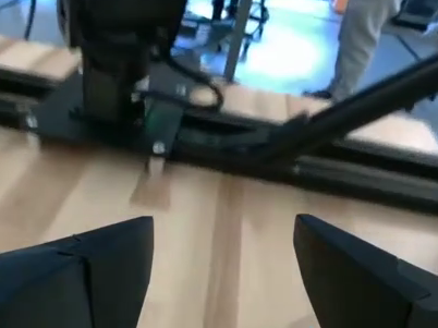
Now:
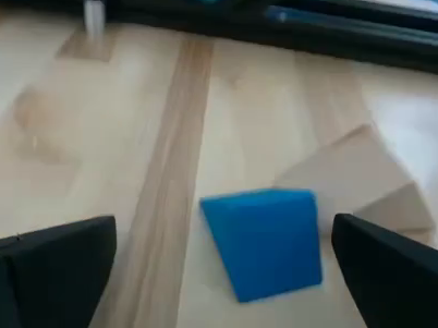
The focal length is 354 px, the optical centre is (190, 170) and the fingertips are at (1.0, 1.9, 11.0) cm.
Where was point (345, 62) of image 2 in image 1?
[343, 200]
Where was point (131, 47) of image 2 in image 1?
[182, 184]
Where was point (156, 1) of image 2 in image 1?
[202, 153]
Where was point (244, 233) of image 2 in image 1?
out of view
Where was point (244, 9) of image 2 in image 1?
[270, 163]
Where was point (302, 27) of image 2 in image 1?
[312, 174]
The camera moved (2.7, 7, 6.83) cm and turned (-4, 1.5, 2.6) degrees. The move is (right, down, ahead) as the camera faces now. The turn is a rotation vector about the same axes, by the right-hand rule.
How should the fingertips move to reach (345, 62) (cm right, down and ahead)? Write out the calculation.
Match in image 1: (343, 200)
Lens distortion: small
Without the rotation = (343, 200) rotated by (4, -1.5, -2.6) degrees = (332, 168)
Disparity in y = 168 - 62 = 106 px
Pixels from centre = 168 - 170 = -2 px
Depth = (focal length * move down - pixels from centre * move ahead) / disparity = (354 * 7 - (-2) * 6.83) / 106 = (2478 - (-13.66)) / 106 = 2491.66 / 106 = 23.5 cm
Right of the camera = (x - centre x) * depth / focal length = (345 - 190) * 23.5 / 354 = 10.3 cm
Down from the camera = (y - centre y) * depth / focal length = (62 - 170) * 23.5 / 354 = -7.2 cm
Offset = (right, down, depth) - fingertips = (10.3, -7.2, 23.5) - (1.0, 1.9, 11.0) = (9.3, -9.1, 12.5) cm
Between the fingers? no
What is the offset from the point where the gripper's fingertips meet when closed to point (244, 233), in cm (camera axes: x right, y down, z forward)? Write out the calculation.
Match in image 1: out of view, so can't triangulate
Depth by eye ≈ 10.3 cm
Right of the camera = (x - centre x) * depth / focal length = (244 - 190) * 10.3 / 354 = 1.6 cm
Down from the camera = (y - centre y) * depth / focal length = (233 - 170) * 10.3 / 354 = 1.8 cm
Offset = (right, down, depth) - fingertips = (1.6, 1.8, 10.3) - (1.0, 1.9, 11.0) = (0.6, -0.1, -0.7) cm
Between the fingers? yes
